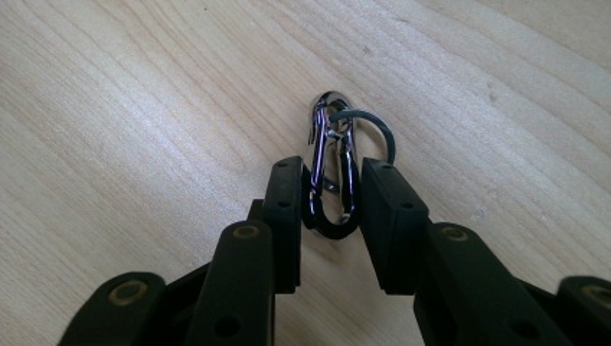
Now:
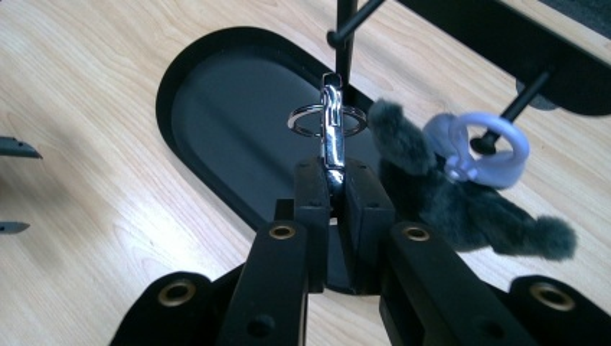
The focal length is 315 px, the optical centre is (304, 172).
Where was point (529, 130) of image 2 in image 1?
out of view
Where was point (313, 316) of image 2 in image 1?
[367, 5]
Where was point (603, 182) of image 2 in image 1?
out of view
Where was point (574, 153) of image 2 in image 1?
out of view
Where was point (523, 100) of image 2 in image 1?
moved
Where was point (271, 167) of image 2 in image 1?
out of view
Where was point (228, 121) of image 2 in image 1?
out of view
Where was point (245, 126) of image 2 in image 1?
out of view
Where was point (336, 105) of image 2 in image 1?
moved
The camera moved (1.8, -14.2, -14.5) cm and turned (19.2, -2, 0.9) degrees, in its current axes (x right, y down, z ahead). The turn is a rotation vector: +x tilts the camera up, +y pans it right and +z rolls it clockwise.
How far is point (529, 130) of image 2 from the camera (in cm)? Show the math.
Match in image 1: out of view, so can't triangulate
Depth by eye ≈ 29.5 cm
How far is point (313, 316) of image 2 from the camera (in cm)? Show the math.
Match in image 1: (367, 5)
Lens distortion: small
Without the rotation = (367, 5) rotated by (-19.2, 2, -0.9) degrees = (370, 122)
Shift in y = 122 − 316 = -194 px
Pixels from centre = 122 − 172 = -50 px
Depth = (focal length × move down − pixels from centre × move ahead) / shift = (315 × (-14.2) − (-50) × (-14.5)) / (-194) = (-4473 − 725) / (-194) = -5198 / (-194) = 26.8 cm
